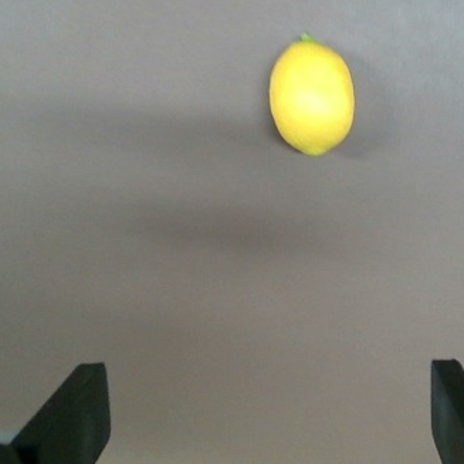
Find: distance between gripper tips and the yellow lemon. About 25.0 cm.
